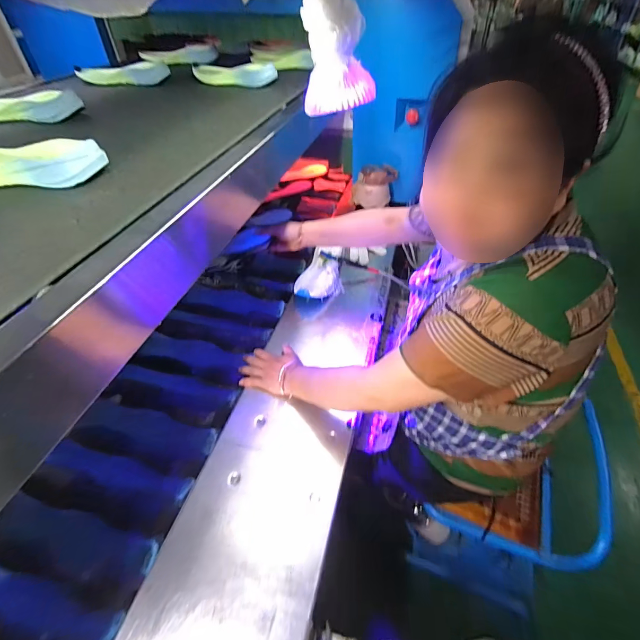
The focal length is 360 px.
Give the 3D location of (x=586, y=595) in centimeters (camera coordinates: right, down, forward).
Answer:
(76.9, 78.0, 104.9)

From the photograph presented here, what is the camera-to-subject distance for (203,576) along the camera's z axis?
55.4 cm

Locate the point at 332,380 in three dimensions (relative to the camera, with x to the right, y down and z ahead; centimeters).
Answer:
(2.4, 9.6, 60.9)

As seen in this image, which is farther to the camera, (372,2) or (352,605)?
(352,605)

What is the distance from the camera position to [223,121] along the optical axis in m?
0.716

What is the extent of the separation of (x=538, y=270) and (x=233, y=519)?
571 millimetres

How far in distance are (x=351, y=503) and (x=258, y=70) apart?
128.7cm

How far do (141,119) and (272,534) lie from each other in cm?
82.6

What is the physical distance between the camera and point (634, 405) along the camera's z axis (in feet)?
4.495

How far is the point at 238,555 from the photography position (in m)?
0.573

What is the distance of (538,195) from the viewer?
370 mm

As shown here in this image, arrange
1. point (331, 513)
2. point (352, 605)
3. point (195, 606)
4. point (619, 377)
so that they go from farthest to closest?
point (619, 377), point (352, 605), point (331, 513), point (195, 606)

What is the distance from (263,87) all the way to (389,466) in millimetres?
959

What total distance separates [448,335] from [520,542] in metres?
0.576

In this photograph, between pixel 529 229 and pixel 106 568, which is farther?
pixel 106 568

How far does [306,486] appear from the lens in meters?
0.640

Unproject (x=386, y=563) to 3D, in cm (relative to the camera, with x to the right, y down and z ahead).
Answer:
(20.1, 69.8, 109.5)

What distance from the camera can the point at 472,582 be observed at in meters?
0.970

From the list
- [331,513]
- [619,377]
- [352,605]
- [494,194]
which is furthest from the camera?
[619,377]

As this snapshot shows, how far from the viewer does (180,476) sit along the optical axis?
787mm

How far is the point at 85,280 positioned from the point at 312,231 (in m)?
0.565

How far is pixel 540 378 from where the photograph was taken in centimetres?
43.7

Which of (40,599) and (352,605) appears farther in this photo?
(352,605)
